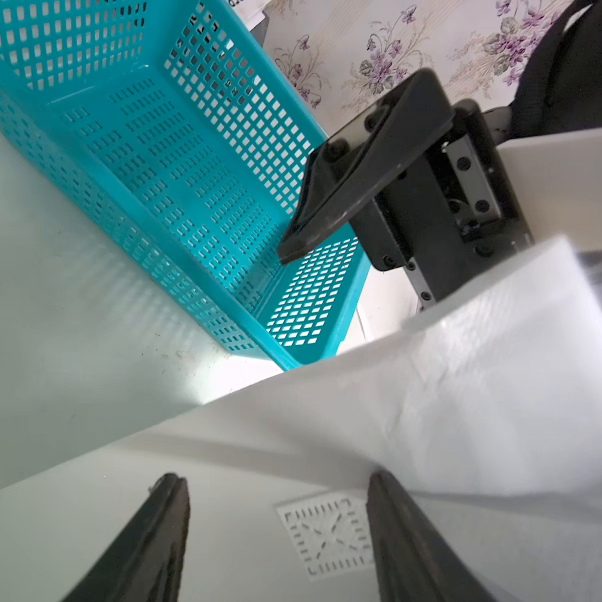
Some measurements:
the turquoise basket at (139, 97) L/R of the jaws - left
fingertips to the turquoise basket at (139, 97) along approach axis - 0.363 metres
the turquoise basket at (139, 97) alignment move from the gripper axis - left by 0.157 metres, then up by 0.104 metres
